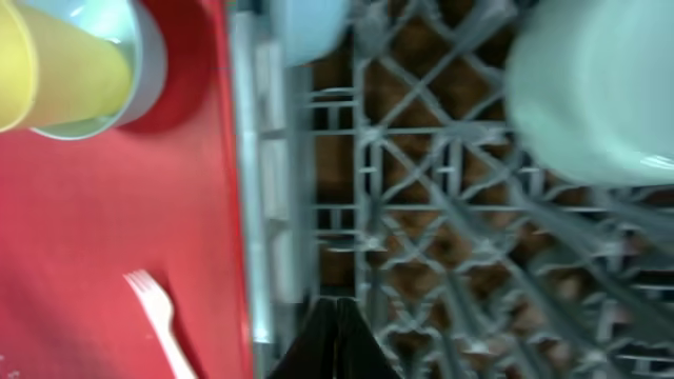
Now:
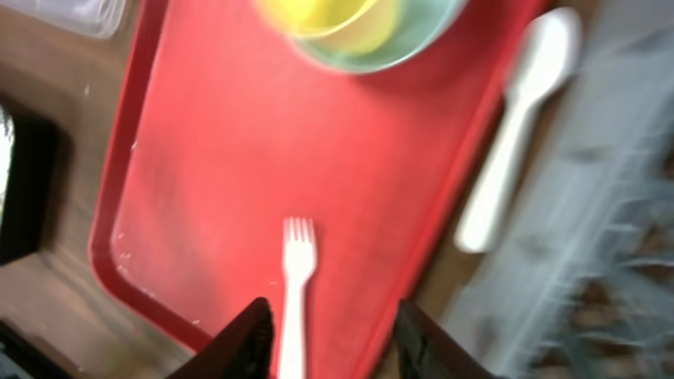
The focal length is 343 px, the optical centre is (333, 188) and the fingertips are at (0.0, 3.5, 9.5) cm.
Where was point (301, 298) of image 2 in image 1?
[173, 337]
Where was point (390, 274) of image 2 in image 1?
[233, 283]
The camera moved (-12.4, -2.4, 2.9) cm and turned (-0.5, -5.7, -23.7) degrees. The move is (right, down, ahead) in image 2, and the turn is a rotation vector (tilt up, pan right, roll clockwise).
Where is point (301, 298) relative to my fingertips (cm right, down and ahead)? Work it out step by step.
Match in image 1: (173, 337)
Lens distortion: small
With the camera's turn undone = (173, 337) rotated by (0.5, 5.7, 23.7) degrees = (170, 260)
Parallax in x = 170 - 301 = -131 px
Pixels from centre = 170 - 333 = -163 px
Depth = (focal length · move right - pixels from centre · move ahead) / parallax = (343 · (-12.4) - (-163) · 2.9) / (-131) = (-4253.2 - (-472.7)) / (-131) = -3780.5 / (-131) = 28.9 cm
Right of the camera = (x - centre x) · depth / focal length = (301 - 333) · 28.9 / 343 = -2.7 cm
Down from the camera = (y - centre y) · depth / focal length = (298 - 188) · 28.9 / 343 = 9.3 cm
From the fingertips = (right, down, depth) - fingertips = (-2.7, 9.3, 28.9) - (0.0, 3.5, 9.5) = (-2.7, 5.8, 19.4) cm
Between the fingers? no
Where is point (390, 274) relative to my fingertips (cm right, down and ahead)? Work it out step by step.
Match in image 1: (233, 283)
Lens distortion: small
With the camera's turn undone = (233, 283) rotated by (0.5, 5.7, 23.7) degrees = (240, 237)
Parallax in x = 240 - 390 = -150 px
Pixels from centre = 240 - 333 = -93 px
Depth = (focal length · move right - pixels from centre · move ahead) / parallax = (343 · (-12.4) - (-93) · 2.9) / (-150) = (-4253.2 - (-269.7)) / (-150) = -3983.5 / (-150) = 26.6 cm
Right of the camera = (x - centre x) · depth / focal length = (390 - 333) · 26.6 / 343 = 4.4 cm
Down from the camera = (y - centre y) · depth / focal length = (274 - 188) · 26.6 / 343 = 6.7 cm
From the fingertips = (right, down, depth) - fingertips = (4.4, 6.7, 26.6) - (0.0, 3.5, 9.5) = (4.4, 3.2, 17.1) cm
Between the fingers? no
